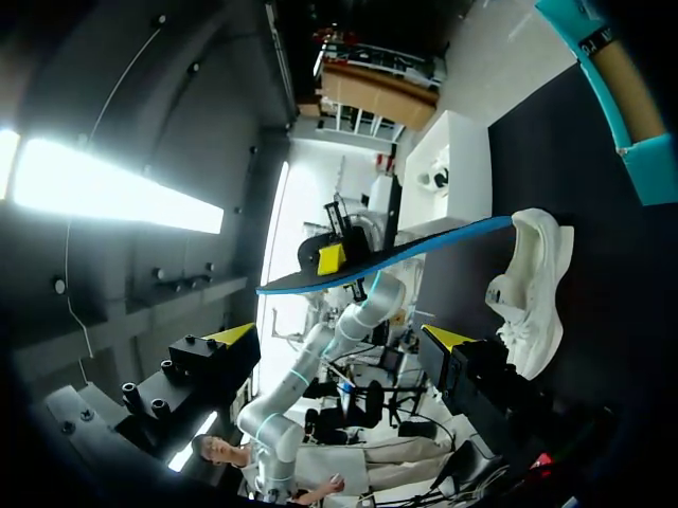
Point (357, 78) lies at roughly 2.6 meters from the camera.
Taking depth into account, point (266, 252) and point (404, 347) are 3.9 meters apart.
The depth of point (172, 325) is 2.7 meters.
